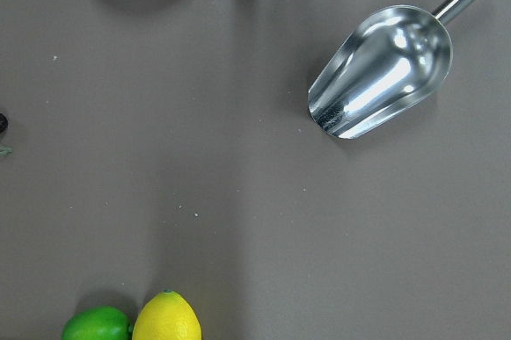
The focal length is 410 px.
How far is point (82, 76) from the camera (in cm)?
47.3
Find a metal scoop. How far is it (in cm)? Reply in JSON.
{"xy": [392, 62], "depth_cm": 41.8}
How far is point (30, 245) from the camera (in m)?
0.45
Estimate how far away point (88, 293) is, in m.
0.44
